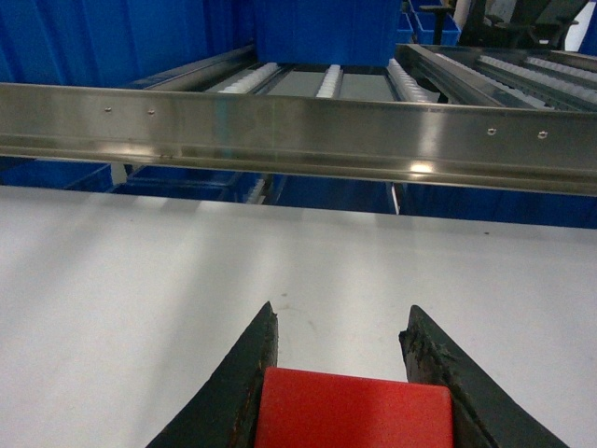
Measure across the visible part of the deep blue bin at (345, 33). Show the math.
True size ≈ 31.8 cm
Endpoints: (256, 33), (395, 33)
Size in the image = 395 - 256 = 139 px
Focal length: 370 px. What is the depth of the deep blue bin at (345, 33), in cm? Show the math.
Depth = focal length * true size / size in the image = 370 * 31.8 / 139 = 84.6 cm
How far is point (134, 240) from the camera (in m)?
0.511
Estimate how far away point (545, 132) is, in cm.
42.2
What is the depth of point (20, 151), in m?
0.516
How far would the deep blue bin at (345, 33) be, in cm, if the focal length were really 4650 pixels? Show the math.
Depth = focal length * true size / size in the image = 4650 * 31.8 / 139 = 1063.8 cm
